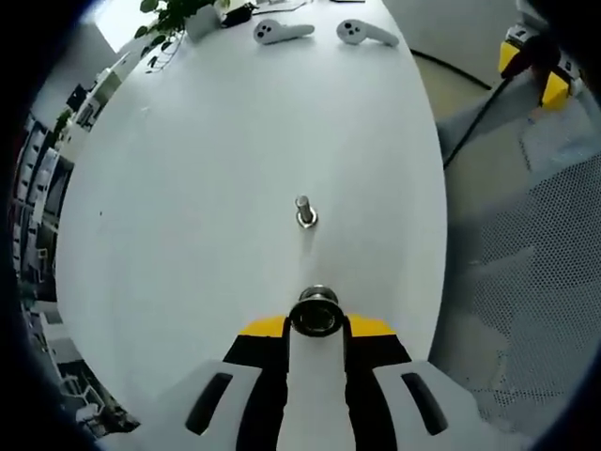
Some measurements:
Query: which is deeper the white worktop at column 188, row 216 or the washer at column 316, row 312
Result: The white worktop.
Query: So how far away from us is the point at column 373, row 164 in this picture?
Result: 21.1 cm.
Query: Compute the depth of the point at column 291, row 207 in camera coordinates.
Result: 20.6 cm.
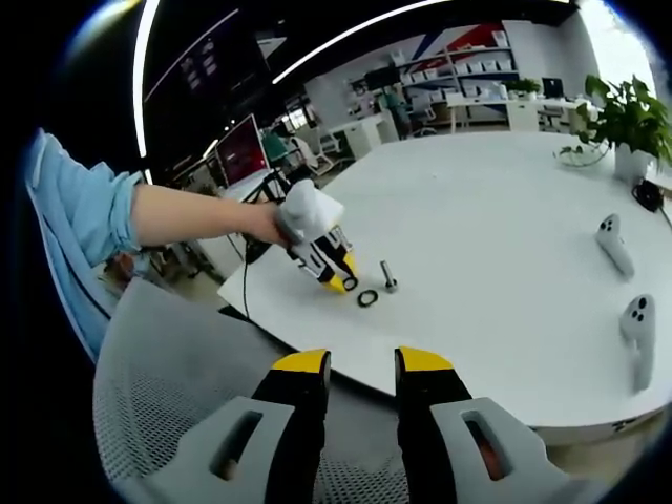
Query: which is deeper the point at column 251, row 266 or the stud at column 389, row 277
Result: The point at column 251, row 266.
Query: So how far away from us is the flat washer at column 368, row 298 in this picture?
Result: 35.5 cm.
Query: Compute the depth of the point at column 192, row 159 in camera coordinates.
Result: 420.3 cm.
